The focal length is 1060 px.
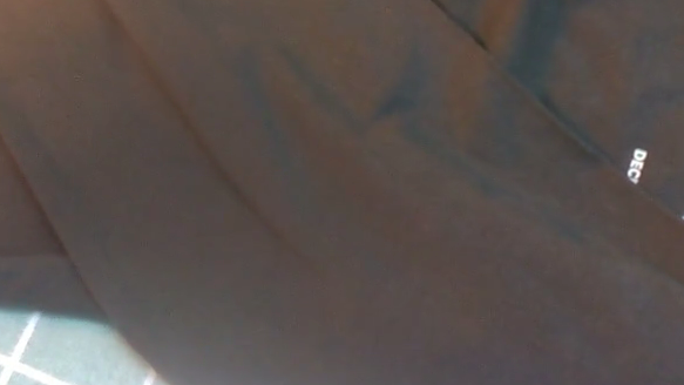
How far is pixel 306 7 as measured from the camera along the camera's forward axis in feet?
1.288

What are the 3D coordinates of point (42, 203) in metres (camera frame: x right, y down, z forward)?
(-0.104, 0.003, 0.401)

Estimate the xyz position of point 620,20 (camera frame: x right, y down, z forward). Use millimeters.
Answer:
(101, -63, 377)

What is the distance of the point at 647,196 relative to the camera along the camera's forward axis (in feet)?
1.192

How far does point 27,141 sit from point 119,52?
0.045 meters

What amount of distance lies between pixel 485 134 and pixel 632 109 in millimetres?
54

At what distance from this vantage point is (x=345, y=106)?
384 mm

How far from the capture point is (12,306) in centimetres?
41.1

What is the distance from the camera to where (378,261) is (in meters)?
0.373

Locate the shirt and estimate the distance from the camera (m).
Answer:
(333, 28), 0.390 m

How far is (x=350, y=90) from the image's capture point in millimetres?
385

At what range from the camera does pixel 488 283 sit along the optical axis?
366mm

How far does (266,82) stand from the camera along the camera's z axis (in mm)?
389

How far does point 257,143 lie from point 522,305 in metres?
0.110

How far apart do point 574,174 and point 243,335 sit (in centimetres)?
12.8
